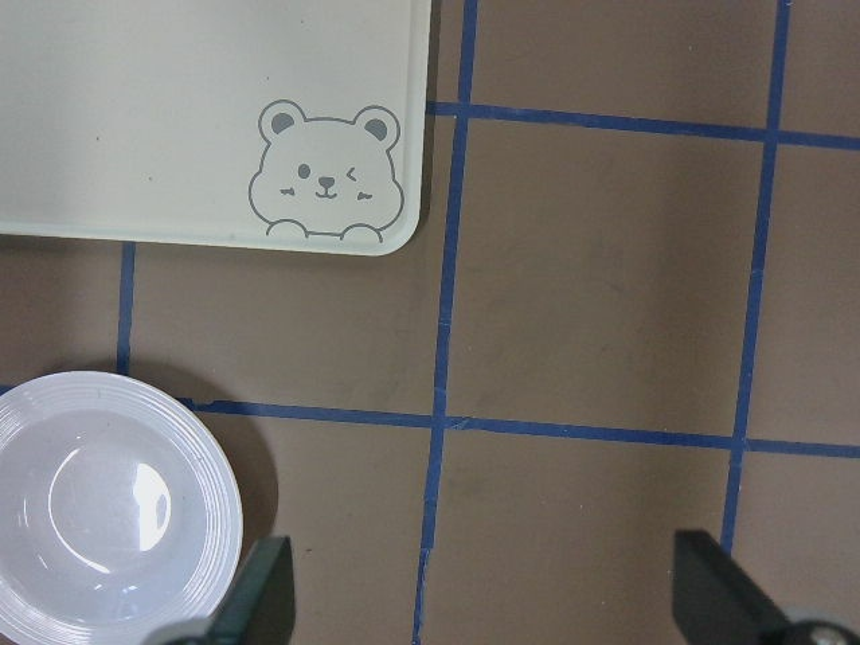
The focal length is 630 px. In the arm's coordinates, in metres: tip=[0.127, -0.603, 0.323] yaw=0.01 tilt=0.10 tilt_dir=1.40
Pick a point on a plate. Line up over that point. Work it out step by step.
Plate: at (121, 509)
Spot straight below the gripper: (442, 393)
Offset right in the picture ≈ -0.251 m
Offset up in the picture ≈ -0.082 m
Picture right, in the arm's axes = (cos(yaw), sin(yaw)) = (cos(0.01), sin(0.01)) = (1.000, 0.010)
Picture up, in the arm's axes = (-sin(yaw), cos(yaw)) = (-0.010, 1.000)
Move = offset right × picture right + offset up × picture up = -0.251 × (1.000, 0.010) + (-0.082) × (-0.010, 1.000) = (-0.250, -0.085) m
Goal = tip + move = (0.127, -0.603) + (-0.250, -0.085) = (-0.123, -0.688) m
Length of the move = √((-0.250)² + (-0.085)²) = 0.264 m
Lined up already (within 0.02 m)? 0.264 ≥ 0.02, so no
